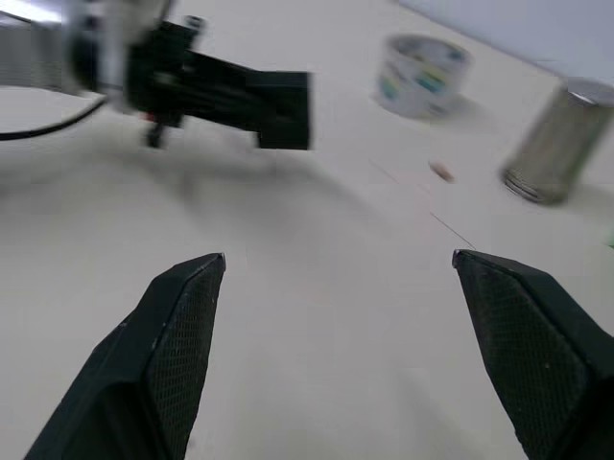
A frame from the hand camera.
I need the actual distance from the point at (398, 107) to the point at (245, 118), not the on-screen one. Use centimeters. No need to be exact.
22

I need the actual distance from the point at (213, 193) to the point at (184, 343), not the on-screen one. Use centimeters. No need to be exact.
23

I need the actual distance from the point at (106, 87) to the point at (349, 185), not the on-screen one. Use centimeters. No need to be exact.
19

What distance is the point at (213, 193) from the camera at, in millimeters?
292

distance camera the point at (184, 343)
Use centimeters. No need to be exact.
7

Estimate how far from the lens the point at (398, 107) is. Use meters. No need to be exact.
0.42

